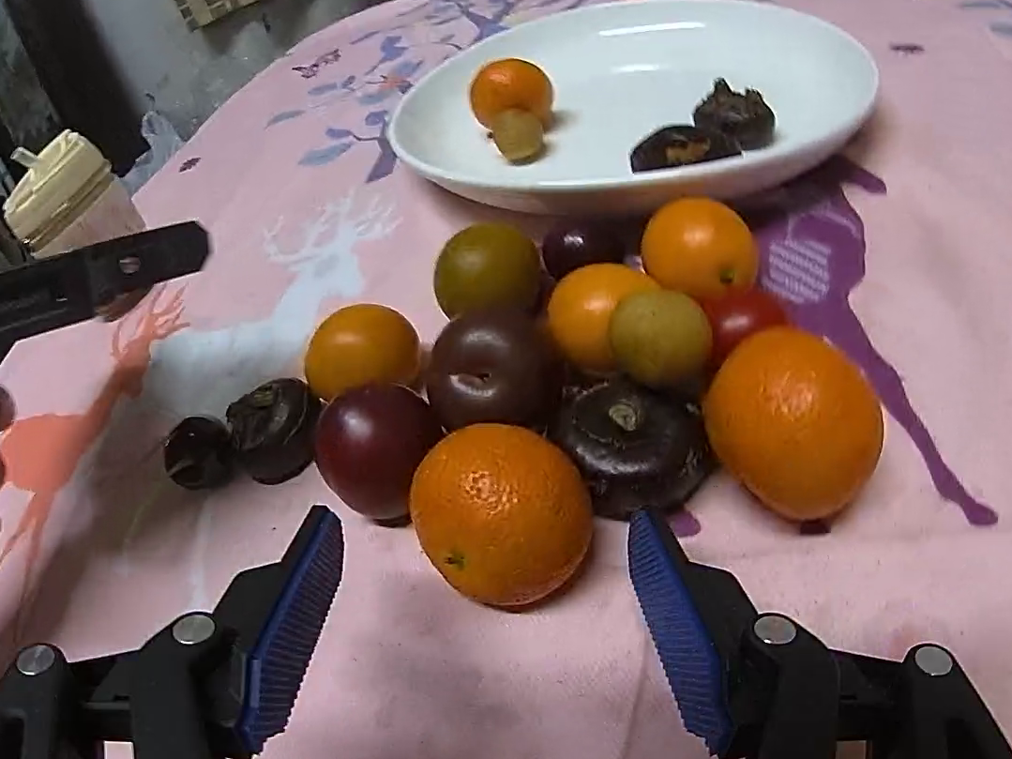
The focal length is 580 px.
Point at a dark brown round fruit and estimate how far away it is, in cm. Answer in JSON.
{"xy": [377, 432], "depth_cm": 15.1}
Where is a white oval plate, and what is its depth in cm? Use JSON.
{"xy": [626, 67], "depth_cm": 31.7}
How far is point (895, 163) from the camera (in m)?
0.196
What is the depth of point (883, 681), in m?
0.063
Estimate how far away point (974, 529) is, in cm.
10.3
